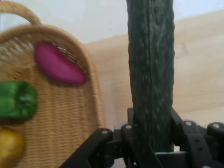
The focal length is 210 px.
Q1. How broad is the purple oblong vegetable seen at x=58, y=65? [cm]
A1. Approximately 4.7 cm.

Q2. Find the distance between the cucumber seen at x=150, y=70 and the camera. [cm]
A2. About 13.9 cm.

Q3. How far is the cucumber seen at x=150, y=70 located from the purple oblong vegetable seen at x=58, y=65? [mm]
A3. Best guess: 252 mm.

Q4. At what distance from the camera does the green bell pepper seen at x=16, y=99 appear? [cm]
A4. Roughly 34.2 cm from the viewpoint.

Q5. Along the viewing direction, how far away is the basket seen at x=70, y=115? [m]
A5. Close to 0.375 m.

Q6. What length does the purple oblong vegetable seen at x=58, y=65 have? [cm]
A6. Somewhere around 10.6 cm.

